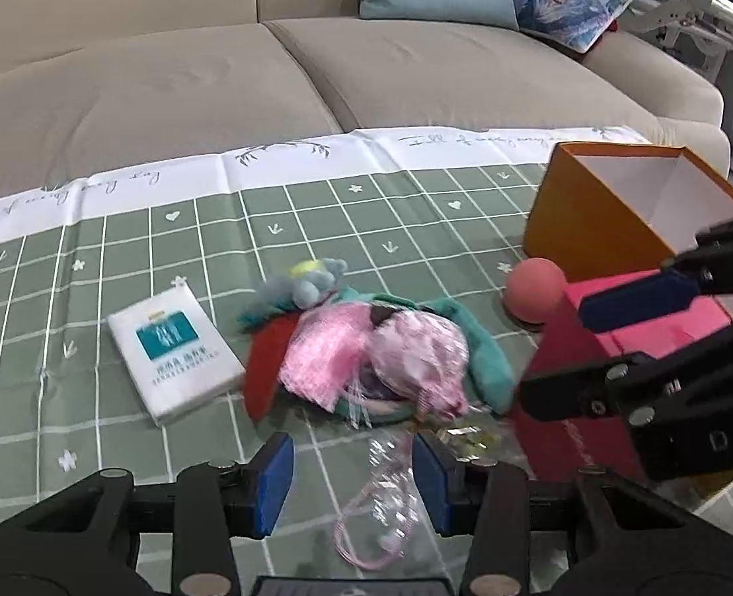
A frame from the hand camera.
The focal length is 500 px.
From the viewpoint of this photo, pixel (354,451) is 294 mm away.
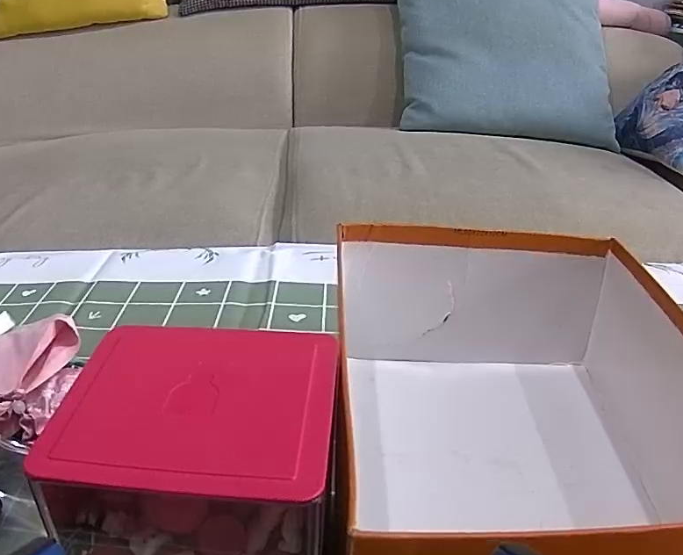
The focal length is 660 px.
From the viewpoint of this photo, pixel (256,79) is 1325 mm away.
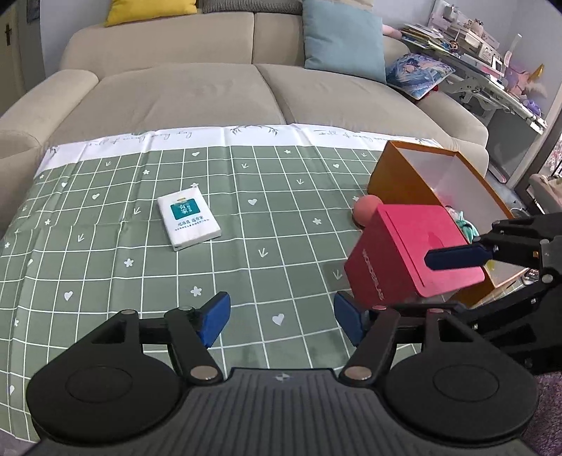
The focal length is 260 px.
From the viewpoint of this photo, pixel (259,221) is 386 mm away.
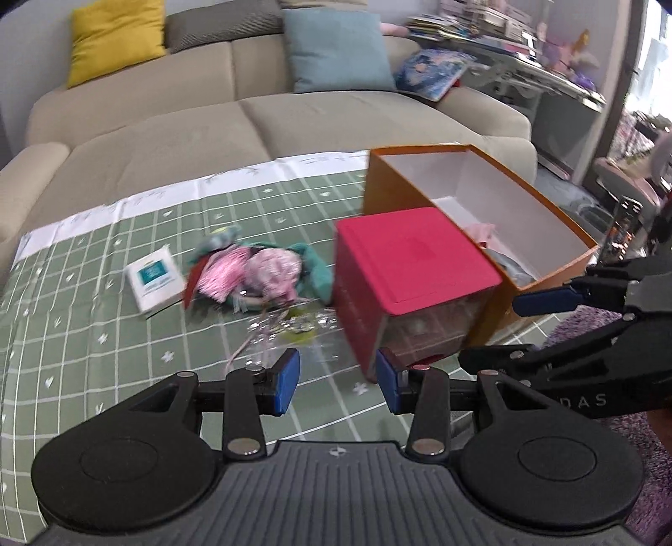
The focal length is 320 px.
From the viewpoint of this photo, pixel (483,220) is 504 mm away.
